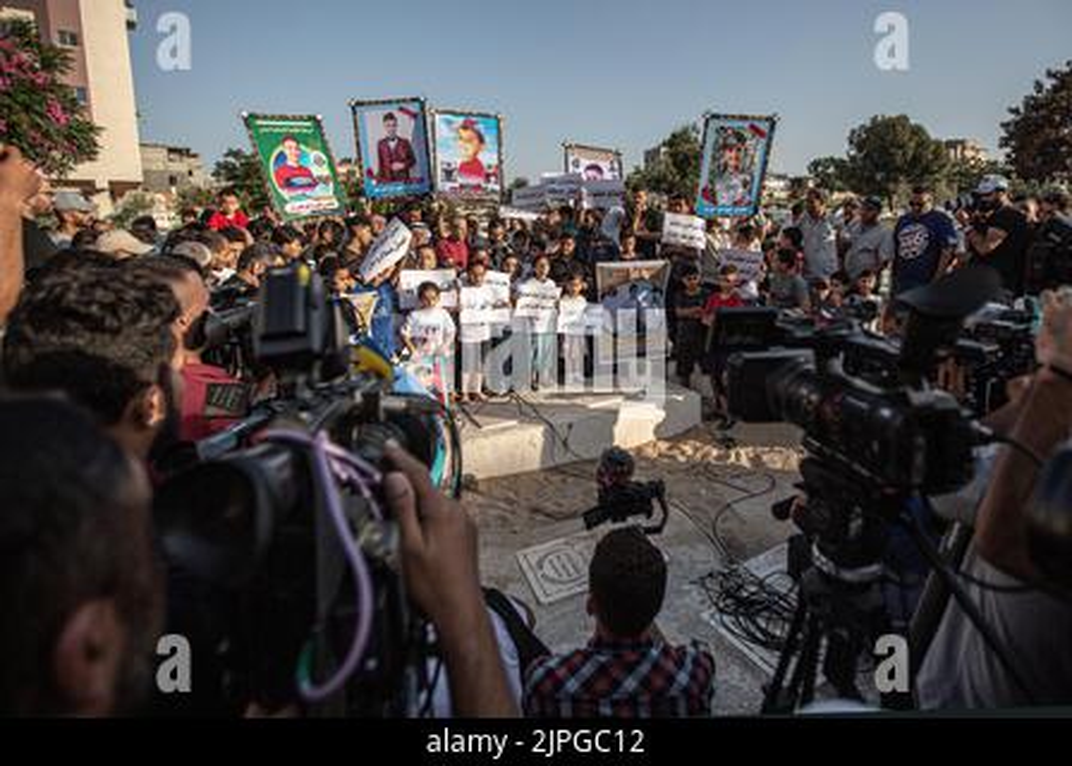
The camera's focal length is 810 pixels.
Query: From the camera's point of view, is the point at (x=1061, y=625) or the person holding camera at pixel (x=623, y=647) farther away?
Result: The person holding camera at pixel (x=623, y=647).
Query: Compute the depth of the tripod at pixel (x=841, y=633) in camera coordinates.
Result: 2.11 metres.
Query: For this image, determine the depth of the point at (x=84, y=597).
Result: 1.02 metres.
